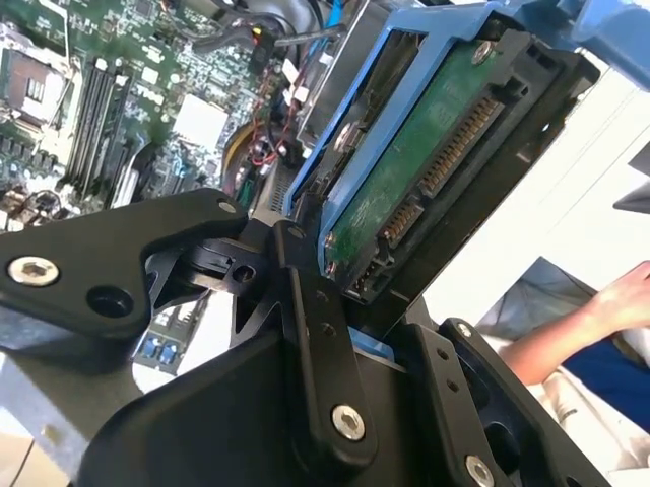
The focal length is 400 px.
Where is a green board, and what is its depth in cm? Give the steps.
Pixel: (459, 80)
Edges: (336, 264), (471, 62)
Span in pixels = √((471 − 336)² + (264 − 62)²) = 243 px
Actual span ≈ 6.1 cm
Distance = focal length × actual span ÷ span in pixels = 400 × 6.1 ÷ 243 = 10.0 cm
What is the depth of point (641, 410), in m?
0.770
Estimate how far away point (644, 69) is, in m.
0.073
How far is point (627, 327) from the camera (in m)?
0.742
